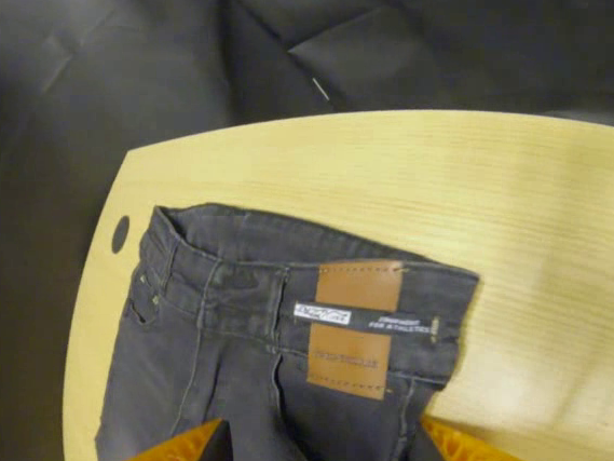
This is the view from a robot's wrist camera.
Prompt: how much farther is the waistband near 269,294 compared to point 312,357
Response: It's 32 mm deeper.

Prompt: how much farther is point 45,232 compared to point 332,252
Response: It's 248 mm deeper.

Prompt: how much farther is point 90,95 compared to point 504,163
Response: It's 302 mm deeper.

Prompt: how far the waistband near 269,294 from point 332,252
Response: They're about 50 mm apart.

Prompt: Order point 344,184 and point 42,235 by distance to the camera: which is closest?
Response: Looks like point 344,184.

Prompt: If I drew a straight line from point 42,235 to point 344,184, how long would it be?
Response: That's roughly 496 mm.

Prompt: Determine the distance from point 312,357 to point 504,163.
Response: Close to 157 mm.

